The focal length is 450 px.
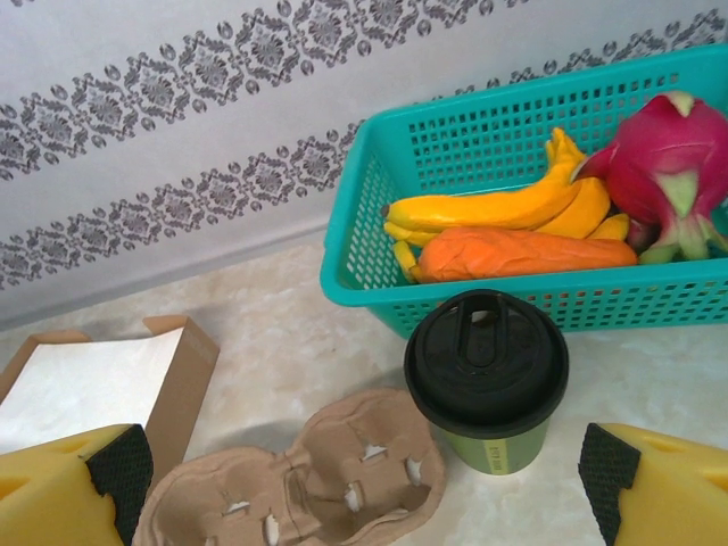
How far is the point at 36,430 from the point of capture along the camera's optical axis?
0.40 metres

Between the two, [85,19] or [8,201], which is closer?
[85,19]

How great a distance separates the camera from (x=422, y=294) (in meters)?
0.30

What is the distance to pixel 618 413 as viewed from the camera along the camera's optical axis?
0.31m

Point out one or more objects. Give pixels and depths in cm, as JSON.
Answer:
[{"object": "lidded cup", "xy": [486, 375], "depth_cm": 22.8}, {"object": "cardboard carrier", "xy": [302, 485], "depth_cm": 30.8}]

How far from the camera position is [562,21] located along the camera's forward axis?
0.43 m

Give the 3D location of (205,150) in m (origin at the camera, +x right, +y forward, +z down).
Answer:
(-0.176, 0.493, -0.141)

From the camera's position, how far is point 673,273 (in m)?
0.25

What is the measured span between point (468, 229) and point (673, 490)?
0.955 feet

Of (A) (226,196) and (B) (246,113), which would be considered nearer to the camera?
(B) (246,113)

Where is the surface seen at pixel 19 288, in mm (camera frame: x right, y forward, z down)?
(-475, 611, 15)

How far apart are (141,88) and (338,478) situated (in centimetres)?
40.9

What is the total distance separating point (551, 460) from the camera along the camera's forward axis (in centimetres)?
30.3

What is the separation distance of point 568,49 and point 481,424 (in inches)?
16.04

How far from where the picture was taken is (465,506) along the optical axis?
0.983 feet

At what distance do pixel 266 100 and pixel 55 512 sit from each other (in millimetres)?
453

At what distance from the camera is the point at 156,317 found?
0.44 m

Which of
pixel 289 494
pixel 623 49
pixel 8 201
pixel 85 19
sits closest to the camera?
pixel 289 494
